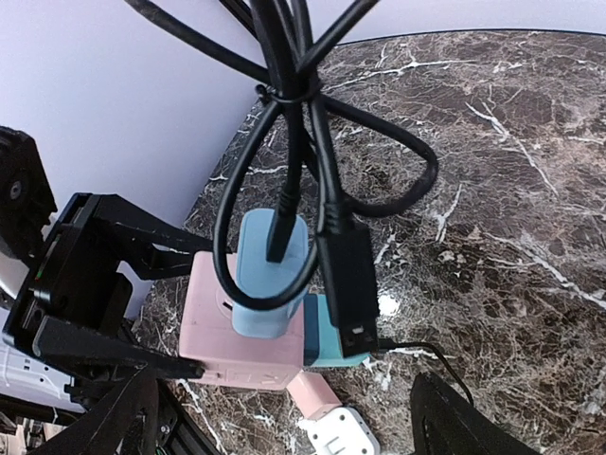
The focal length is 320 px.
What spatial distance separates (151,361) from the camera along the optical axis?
0.125 m

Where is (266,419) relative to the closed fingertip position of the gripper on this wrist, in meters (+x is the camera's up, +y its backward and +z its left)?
(-0.166, -0.232, 0.032)

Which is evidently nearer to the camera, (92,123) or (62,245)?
(62,245)

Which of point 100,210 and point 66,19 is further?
point 66,19

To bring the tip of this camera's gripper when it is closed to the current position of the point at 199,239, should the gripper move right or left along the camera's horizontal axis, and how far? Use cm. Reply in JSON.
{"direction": "left", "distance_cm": 5.0}

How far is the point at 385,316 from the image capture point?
0.306 m

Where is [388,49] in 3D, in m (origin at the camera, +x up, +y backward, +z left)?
(0.309, -0.490, -0.164)

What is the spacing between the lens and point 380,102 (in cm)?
44.4

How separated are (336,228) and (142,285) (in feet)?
2.025

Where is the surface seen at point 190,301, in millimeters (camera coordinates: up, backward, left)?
(-34, -143, 48)

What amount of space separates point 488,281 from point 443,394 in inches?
9.00

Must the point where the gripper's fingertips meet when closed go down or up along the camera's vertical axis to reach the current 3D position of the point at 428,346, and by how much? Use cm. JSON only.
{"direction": "down", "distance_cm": 5.6}

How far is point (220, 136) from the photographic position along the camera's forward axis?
0.688 meters

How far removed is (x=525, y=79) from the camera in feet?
1.014

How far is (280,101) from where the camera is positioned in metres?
0.078

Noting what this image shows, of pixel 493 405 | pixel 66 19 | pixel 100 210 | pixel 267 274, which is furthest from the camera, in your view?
pixel 66 19

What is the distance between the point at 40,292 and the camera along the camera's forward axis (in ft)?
0.406

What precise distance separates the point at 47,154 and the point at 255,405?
0.527 metres

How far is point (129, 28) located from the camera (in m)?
0.490

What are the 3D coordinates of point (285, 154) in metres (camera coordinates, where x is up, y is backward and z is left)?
(0.121, -0.520, 0.015)

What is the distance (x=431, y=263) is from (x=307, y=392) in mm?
172

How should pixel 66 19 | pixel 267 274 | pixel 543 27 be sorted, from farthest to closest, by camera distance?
pixel 66 19
pixel 543 27
pixel 267 274

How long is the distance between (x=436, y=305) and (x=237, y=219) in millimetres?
340

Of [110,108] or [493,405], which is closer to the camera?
[493,405]

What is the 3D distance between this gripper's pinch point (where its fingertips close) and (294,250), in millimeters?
55

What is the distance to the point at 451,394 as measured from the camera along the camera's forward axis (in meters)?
0.073

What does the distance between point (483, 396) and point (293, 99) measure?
0.900 ft
